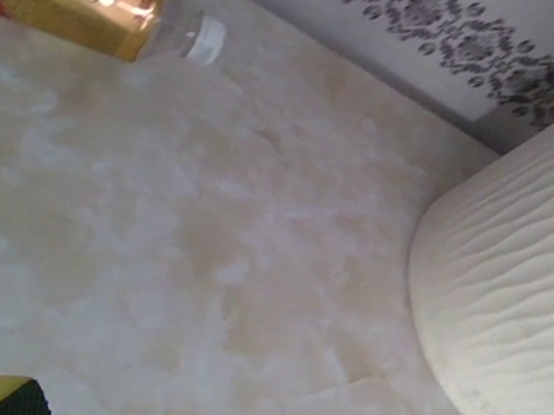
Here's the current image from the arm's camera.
Distance between the spot at pixel (360, 344) and the spot at pixel (11, 164) please
A: 6.8 cm
B: 12.8 cm
C: 44.6 cm
D: 23.9 cm
-> D
For the spot at pixel (231, 151) and the spot at pixel (51, 263), whose distance to the camera is larger?
A: the spot at pixel (231, 151)
B: the spot at pixel (51, 263)
-> A
closer to camera: the spot at pixel (285, 143) or the spot at pixel (67, 142)?
A: the spot at pixel (67, 142)
B: the spot at pixel (285, 143)
-> A
Between the spot at pixel (360, 344) and the spot at pixel (11, 164), what's closest to the camera?
A: the spot at pixel (360, 344)
B: the spot at pixel (11, 164)
-> B
Tell me the distance between the spot at pixel (51, 263) and the spot at pixel (67, 142).
A: 2.4 cm
B: 1.4 cm
C: 7.2 cm
D: 4.2 cm
-> C
For this image, determine the depth of the spot at pixel (137, 153).
A: 19.1 cm
B: 38.8 cm
C: 78.8 cm
D: 9.4 cm
-> B
